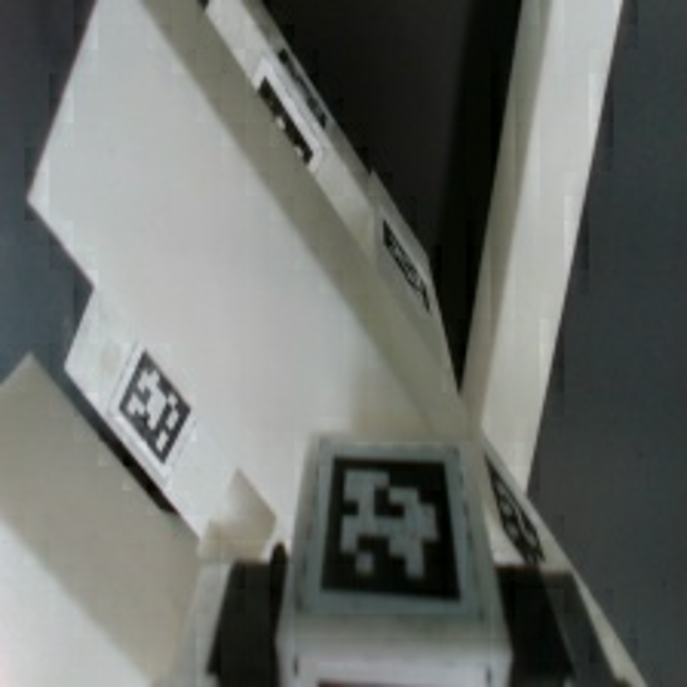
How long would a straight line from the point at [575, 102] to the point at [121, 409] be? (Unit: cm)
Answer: 16.2 cm
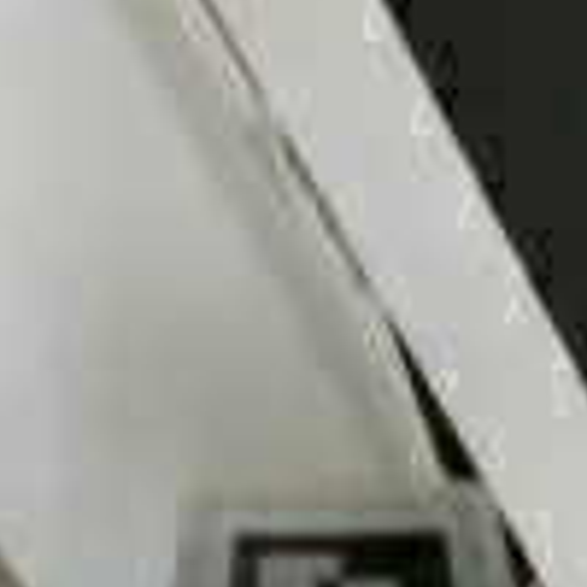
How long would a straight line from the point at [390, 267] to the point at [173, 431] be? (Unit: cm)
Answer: 8.2 cm
